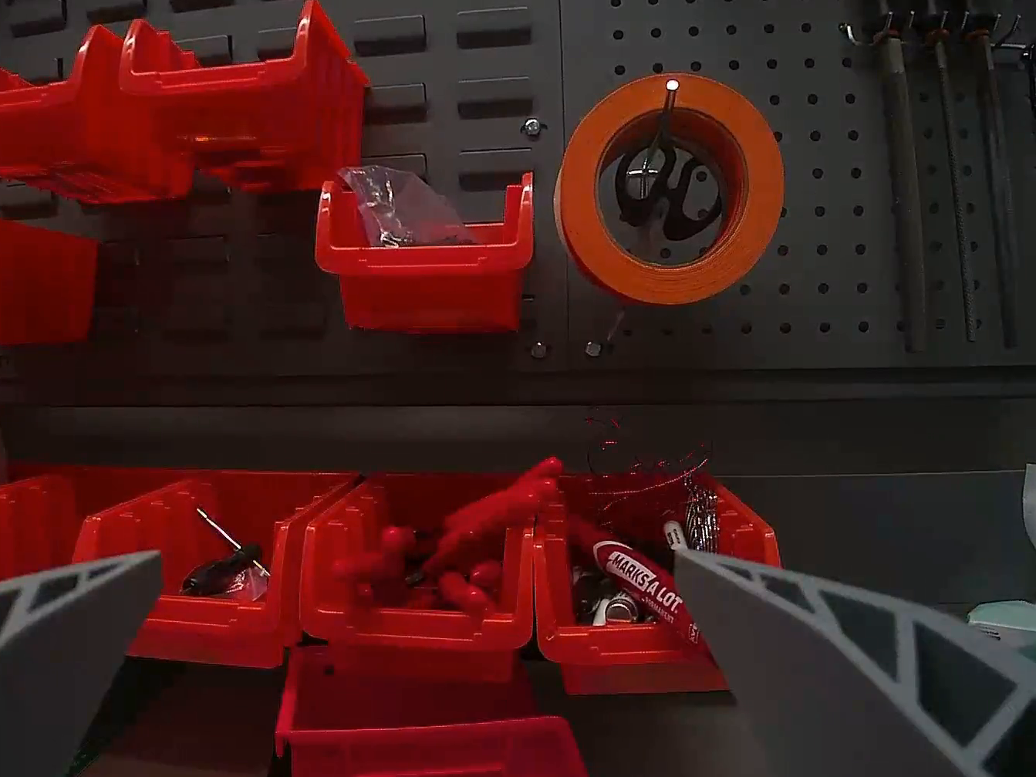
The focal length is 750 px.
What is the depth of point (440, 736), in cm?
30.4
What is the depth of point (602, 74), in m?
0.499
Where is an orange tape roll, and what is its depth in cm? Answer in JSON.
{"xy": [717, 124], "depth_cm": 37.1}
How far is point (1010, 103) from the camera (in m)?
0.450
